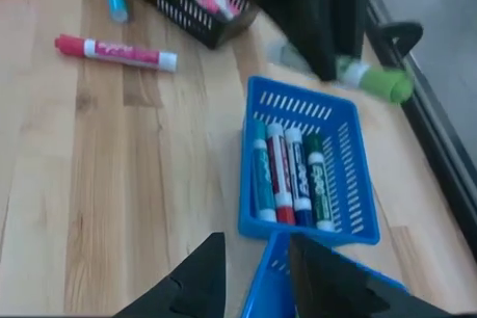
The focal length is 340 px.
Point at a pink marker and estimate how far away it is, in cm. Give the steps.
Position in the image: (76, 47)
Edges: (54, 43), (176, 62)
Size in pixels = √((176 - 54)² + (62 - 43)²) = 123 px
Actual size ≈ 12.2 cm
Distance from the camera = focal length × actual size / size in pixels = 340 × 12.2 / 123 = 33.7 cm
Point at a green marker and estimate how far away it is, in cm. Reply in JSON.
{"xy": [317, 174], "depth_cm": 33.2}
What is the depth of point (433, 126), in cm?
42.2
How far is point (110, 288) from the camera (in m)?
0.252
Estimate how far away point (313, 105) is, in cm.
34.0
